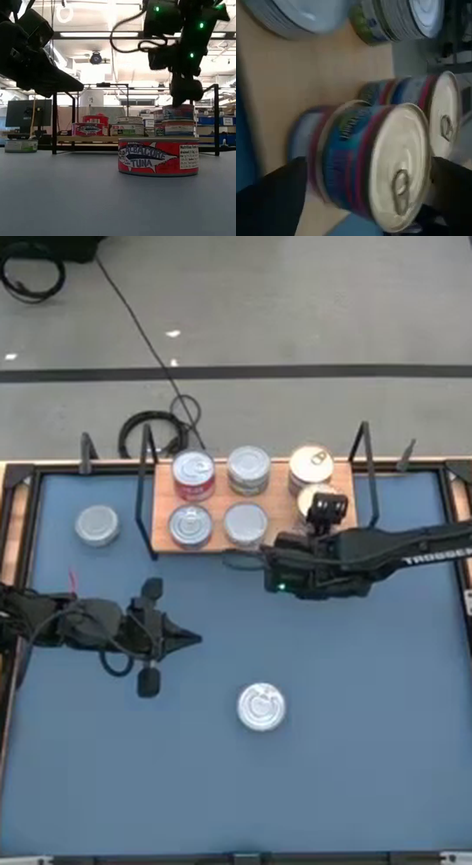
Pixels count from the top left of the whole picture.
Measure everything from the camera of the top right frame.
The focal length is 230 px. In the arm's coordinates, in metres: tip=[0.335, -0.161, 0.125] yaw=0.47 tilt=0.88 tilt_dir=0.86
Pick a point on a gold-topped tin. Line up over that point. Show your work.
Gold-topped tin: at (381, 164)
Where the gripper would land: (266, 145)
Gap right in the picture ≈ 0.026 m
Gap up in the picture ≈ -0.006 m
Picture right, in the arm's axes = (cos(yaw), sin(yaw)) = (cos(0.47), sin(0.47)) = (0.892, 0.453)
Picture up, in the arm's axes = (-sin(yaw), cos(yaw)) = (-0.453, 0.892)
Move = gap right × picture right + gap up × picture up = 0.026 × (0.892, 0.453) + (-0.006) × (-0.453, 0.892) = (0.026, 0.006) m
New position = tip + move = (0.335, -0.161) + (0.026, 0.006) = (0.361, -0.155) m
Distance to move = √(0.026² + 0.006²) = 0.027 m
Lined up already (within 0.02 m)? 0.027 ≥ 0.02, so no
